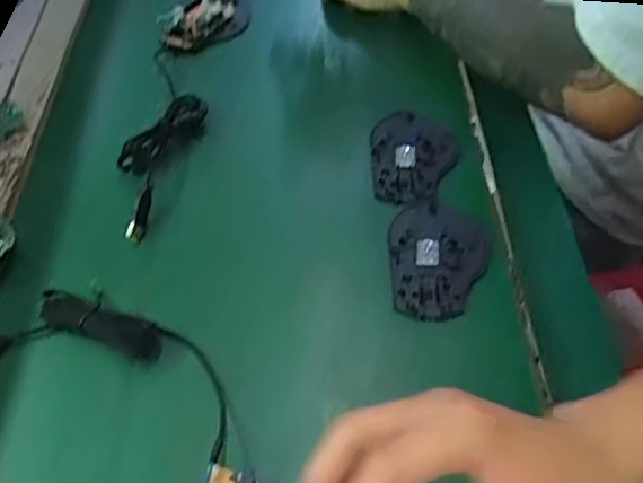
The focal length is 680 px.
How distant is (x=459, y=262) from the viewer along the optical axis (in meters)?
0.519

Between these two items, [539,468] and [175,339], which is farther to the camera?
[175,339]

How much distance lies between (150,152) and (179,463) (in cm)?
29.5

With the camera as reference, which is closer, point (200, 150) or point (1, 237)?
point (1, 237)

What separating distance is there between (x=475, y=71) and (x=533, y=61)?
149 millimetres

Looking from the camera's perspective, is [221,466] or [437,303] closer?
[221,466]

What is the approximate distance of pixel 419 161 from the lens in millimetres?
615

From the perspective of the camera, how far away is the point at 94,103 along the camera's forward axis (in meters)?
0.710

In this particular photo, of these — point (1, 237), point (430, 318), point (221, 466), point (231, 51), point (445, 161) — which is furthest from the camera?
point (231, 51)

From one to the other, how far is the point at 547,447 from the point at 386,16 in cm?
58.5

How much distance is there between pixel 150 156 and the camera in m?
0.621

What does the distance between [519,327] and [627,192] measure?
1.115 feet

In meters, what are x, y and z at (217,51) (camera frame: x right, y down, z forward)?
(-0.121, -0.220, 0.794)

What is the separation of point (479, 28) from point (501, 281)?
262mm

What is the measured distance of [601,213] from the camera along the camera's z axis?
77.1 cm

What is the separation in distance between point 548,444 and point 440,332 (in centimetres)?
19.1

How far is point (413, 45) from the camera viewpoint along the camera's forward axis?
74.8 cm

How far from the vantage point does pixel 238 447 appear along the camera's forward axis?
17.52 inches

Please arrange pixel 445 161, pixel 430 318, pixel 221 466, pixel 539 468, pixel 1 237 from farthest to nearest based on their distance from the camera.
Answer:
pixel 445 161
pixel 1 237
pixel 430 318
pixel 221 466
pixel 539 468

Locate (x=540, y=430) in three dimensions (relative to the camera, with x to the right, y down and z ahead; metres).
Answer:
(0.098, 0.084, 0.305)

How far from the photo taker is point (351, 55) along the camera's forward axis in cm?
79.5

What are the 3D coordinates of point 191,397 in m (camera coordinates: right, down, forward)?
(-0.088, 0.106, 0.463)

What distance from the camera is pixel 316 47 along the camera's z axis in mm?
782
